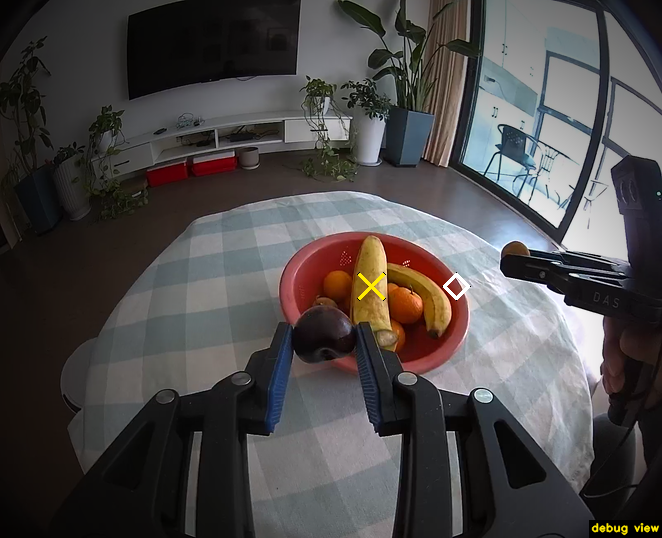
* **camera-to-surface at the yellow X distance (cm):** 24
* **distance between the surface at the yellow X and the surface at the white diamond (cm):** 10
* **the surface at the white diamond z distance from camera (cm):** 26
